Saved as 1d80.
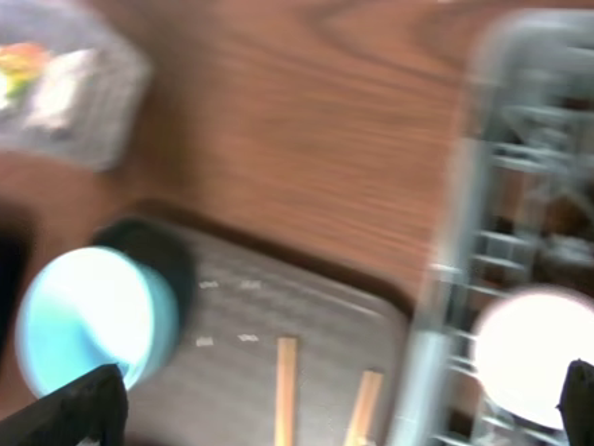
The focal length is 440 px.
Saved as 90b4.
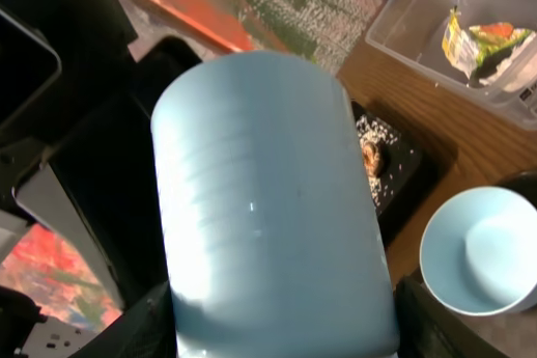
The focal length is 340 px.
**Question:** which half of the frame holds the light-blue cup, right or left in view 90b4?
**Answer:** Right.

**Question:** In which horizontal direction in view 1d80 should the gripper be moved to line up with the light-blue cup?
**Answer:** Left.

